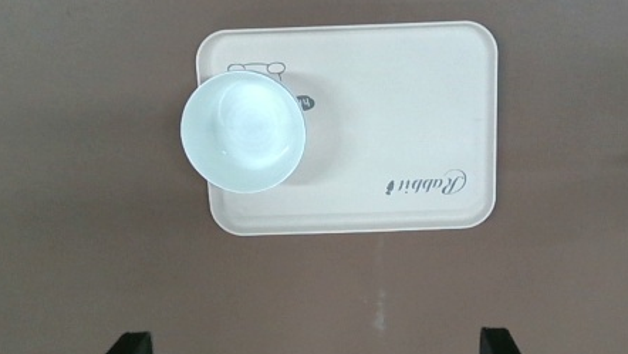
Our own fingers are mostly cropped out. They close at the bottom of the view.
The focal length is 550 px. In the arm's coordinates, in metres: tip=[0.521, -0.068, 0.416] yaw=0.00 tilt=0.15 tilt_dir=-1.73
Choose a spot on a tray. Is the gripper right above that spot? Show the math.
Tray: pixel (435, 83)
Spot straight below the gripper: (352, 97)
Gap right in the picture ~ 0.085 m
Gap up in the picture ~ 0.014 m
Picture right, in the arm's axes = (cos(yaw), sin(yaw)) = (cos(0.00), sin(0.00)) = (1.000, 0.000)
Picture up, in the arm's axes = (-sin(yaw), cos(yaw)) = (0.000, 1.000)
Move = gap right * picture right + gap up * picture up = 0.085 * (1.000, 0.000) + 0.014 * (0.000, 1.000) = (0.085, 0.014) m
Target = tip + move = (0.521, -0.068) + (0.085, 0.014) = (0.606, -0.054) m
Length of the move = sqrt(0.085**2 + 0.014**2) = 0.086 m
Lined up (within 0.02 m)? 0.086 >= 0.02, so no
